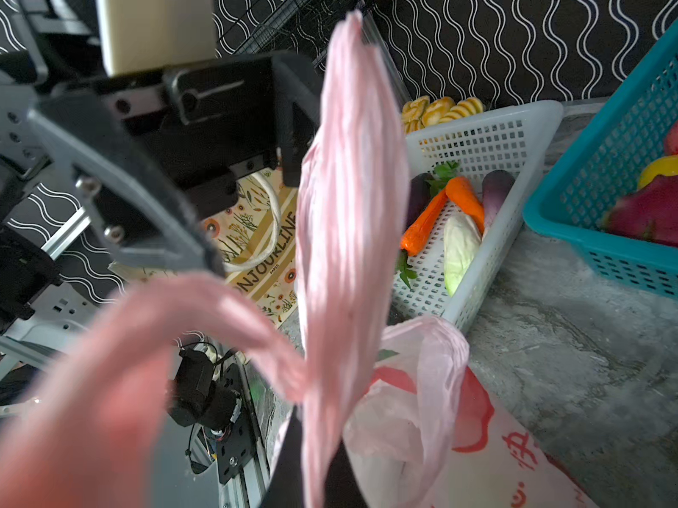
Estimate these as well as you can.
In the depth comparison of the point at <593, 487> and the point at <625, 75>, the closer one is the point at <593, 487>.
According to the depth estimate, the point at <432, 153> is 0.516 meters from the camera.
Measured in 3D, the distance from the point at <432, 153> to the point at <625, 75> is 0.277 meters.
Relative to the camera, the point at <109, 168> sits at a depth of 0.085 meters.
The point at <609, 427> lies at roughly 0.255 meters from the camera.
